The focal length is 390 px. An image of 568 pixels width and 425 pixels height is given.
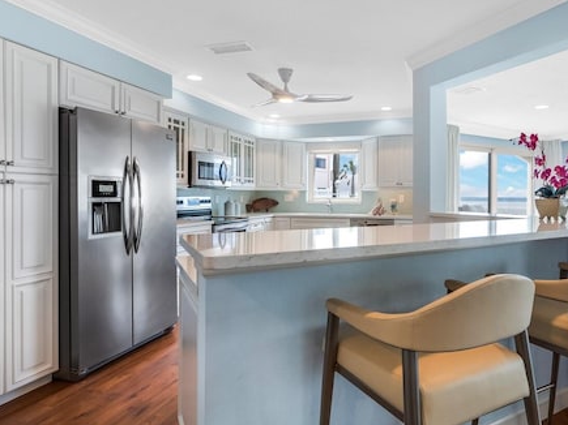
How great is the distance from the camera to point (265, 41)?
314 cm

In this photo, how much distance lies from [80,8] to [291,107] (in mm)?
3247

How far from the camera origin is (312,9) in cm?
257

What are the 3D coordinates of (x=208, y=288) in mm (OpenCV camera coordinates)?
(-227, 234, 1247)

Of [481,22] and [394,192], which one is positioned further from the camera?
[394,192]

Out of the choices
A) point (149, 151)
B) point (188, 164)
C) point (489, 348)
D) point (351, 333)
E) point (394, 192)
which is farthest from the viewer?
point (394, 192)

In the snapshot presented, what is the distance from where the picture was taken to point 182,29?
299 centimetres

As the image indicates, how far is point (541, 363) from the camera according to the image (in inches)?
80.6

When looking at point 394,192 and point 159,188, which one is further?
point 394,192

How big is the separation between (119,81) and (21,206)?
4.12ft

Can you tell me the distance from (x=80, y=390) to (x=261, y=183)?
162 inches

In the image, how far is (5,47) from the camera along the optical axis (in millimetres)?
2471

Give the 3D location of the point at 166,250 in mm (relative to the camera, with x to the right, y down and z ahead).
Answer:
(-991, 324, 3498)

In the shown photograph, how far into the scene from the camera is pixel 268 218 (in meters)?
6.09

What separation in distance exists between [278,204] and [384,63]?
3.63 metres

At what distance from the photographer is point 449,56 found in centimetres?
295

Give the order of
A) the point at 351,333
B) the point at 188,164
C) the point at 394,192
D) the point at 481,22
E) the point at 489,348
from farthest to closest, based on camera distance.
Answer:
the point at 394,192 > the point at 188,164 > the point at 481,22 > the point at 351,333 > the point at 489,348

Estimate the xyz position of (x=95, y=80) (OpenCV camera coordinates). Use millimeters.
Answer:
(-1390, -1003, 3049)

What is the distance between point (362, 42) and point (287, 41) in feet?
2.01

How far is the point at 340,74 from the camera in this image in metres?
3.97

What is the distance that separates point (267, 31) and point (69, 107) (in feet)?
4.94

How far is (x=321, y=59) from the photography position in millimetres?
3516

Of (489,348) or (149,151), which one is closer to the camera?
(489,348)
